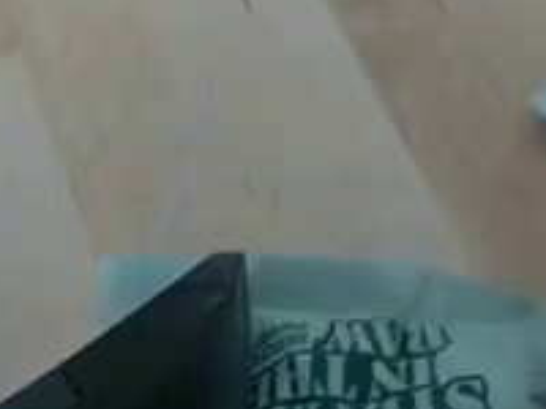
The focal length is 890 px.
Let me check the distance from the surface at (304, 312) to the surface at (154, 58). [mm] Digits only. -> 44
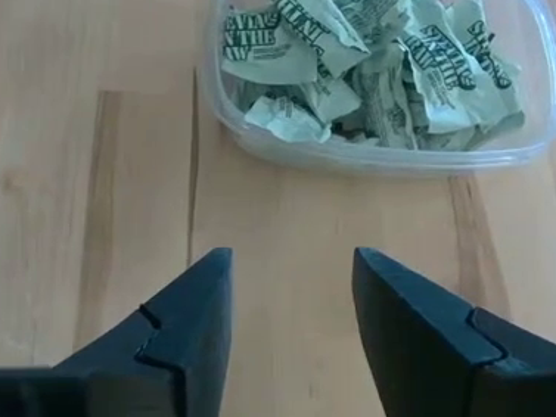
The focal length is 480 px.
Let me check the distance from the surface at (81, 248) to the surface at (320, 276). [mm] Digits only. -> 102
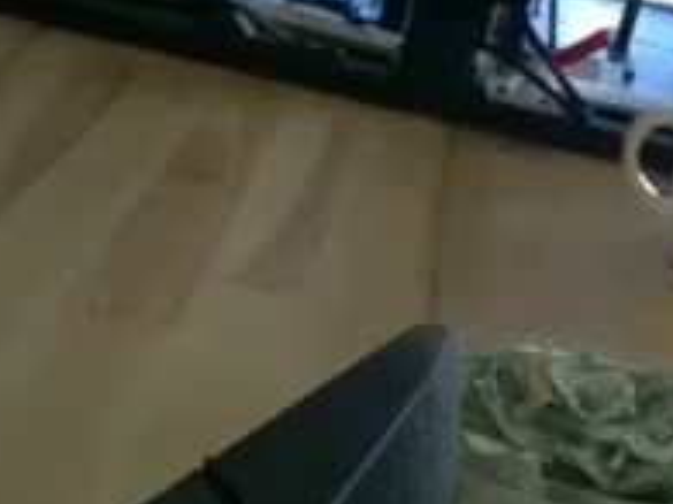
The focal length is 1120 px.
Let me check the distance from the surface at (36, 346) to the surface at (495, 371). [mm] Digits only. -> 166
